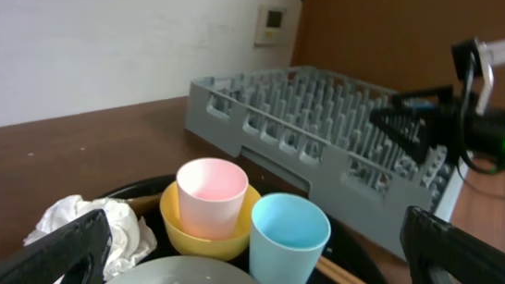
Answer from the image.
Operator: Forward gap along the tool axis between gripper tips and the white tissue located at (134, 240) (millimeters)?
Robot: Something like 147 mm.
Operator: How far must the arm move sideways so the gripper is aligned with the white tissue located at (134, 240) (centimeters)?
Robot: About 12.6 cm left.
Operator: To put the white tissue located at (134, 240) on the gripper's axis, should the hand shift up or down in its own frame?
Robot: It's down in the gripper's frame.
